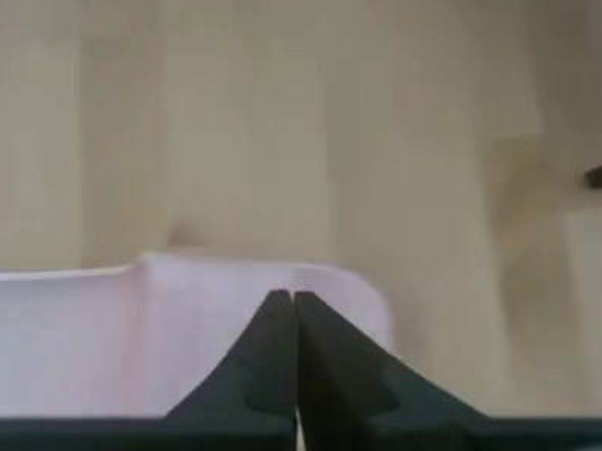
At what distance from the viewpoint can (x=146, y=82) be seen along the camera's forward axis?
286 millimetres

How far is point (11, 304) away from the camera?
0.23 m

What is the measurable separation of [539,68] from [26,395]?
0.35 meters

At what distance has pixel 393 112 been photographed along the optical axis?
0.31 metres

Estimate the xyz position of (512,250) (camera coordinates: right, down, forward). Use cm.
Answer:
(12.4, 1.5, 30.7)

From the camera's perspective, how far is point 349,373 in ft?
0.23

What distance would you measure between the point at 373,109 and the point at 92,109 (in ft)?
0.55

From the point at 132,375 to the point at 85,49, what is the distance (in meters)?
0.19

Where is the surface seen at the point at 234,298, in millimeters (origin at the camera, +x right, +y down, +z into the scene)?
(-32, 34, 232)

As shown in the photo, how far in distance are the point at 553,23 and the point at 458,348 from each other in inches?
8.86

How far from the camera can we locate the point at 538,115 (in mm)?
330

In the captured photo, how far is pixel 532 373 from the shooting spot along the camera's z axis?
29.3 cm

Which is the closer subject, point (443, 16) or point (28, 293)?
point (28, 293)

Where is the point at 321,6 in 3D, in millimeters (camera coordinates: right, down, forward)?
(12, -137, 317)

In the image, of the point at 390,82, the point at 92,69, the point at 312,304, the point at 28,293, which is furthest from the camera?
the point at 390,82

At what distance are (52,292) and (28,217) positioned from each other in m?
0.05

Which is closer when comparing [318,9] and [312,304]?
[312,304]

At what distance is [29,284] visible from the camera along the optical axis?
0.23m

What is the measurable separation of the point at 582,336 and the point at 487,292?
62 mm

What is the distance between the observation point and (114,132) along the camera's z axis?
0.28 metres

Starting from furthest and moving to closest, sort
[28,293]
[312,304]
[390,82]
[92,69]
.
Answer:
1. [390,82]
2. [92,69]
3. [28,293]
4. [312,304]

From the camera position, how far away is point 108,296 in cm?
23.4

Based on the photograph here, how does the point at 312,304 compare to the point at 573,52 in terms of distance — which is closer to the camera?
the point at 312,304
